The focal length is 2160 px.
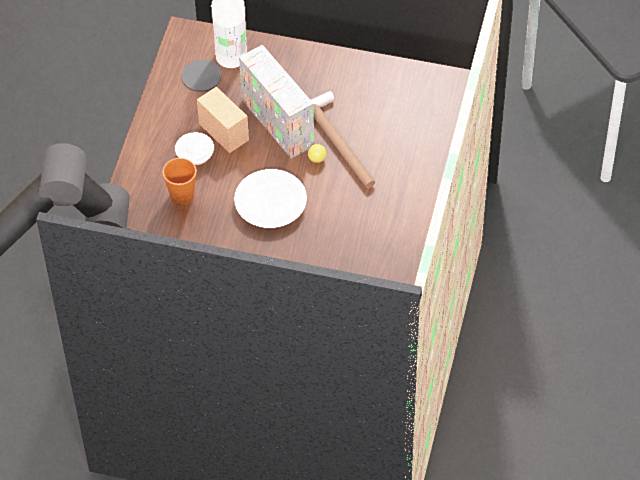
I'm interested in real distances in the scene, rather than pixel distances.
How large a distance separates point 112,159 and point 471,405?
4.070ft

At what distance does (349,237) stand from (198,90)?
55.6 centimetres

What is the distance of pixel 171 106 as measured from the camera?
513.6 centimetres

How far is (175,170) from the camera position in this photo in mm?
4952

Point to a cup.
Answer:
(180,180)

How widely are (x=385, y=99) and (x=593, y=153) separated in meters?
1.01

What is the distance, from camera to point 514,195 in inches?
231.19

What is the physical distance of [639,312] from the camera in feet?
18.54

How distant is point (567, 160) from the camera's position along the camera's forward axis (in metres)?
5.94

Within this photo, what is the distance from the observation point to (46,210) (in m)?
4.67

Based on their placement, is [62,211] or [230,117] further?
[62,211]

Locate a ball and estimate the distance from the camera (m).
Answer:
(317, 153), 5.002 m

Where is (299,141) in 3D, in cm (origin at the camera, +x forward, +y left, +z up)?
(501.1, 4.7, 22.8)

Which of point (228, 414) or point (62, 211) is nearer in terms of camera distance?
point (228, 414)

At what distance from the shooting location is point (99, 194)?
15.416 feet

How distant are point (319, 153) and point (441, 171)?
286 millimetres

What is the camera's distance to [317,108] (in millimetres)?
5094

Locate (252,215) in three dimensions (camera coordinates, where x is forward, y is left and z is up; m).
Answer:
(4.941, 0.154, 0.056)

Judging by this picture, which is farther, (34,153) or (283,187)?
(34,153)
